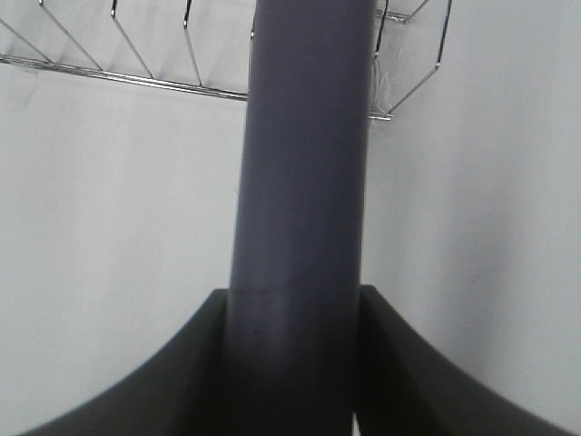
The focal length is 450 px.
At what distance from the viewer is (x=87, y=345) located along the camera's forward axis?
34.5 cm

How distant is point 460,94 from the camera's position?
365 millimetres

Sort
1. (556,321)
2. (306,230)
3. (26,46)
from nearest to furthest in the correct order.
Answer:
1. (306,230)
2. (26,46)
3. (556,321)

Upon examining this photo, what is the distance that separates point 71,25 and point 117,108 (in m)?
0.070

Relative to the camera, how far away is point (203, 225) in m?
0.351

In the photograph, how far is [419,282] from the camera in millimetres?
363

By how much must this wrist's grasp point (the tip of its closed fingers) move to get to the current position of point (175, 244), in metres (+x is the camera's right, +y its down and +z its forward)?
(-0.089, 0.001, 0.229)

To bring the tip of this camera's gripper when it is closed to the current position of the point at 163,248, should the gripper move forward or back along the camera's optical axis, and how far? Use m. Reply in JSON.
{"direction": "forward", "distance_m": 0.228}

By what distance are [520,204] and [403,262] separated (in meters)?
0.106

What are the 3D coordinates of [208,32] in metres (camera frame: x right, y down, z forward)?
(-0.063, -0.131, 0.352)

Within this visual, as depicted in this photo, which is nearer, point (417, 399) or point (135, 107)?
point (417, 399)

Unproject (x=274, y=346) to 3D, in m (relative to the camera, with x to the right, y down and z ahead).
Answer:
(-0.003, 0.029, 0.092)

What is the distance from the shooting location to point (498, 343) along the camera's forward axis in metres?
0.369

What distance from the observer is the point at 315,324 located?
0.093 metres

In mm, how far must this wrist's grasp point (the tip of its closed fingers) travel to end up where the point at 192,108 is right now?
263

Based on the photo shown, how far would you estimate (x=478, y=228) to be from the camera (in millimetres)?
366

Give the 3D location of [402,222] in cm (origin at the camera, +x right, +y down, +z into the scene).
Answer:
(8.9, 1.6, 36.2)

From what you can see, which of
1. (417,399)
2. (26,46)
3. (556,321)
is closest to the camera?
(417,399)

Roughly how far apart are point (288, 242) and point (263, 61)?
0.138 ft

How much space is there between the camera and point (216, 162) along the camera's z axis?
13.87 inches

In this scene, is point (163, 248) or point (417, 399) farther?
point (163, 248)

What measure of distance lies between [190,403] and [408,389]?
1.36 inches

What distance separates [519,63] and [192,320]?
36.5 centimetres

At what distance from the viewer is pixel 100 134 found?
13.58 inches

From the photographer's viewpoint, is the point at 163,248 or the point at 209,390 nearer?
the point at 209,390

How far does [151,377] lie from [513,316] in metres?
0.362

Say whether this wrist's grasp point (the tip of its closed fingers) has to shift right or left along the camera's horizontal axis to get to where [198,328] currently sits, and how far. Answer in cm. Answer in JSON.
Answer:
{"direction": "left", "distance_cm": 1.9}
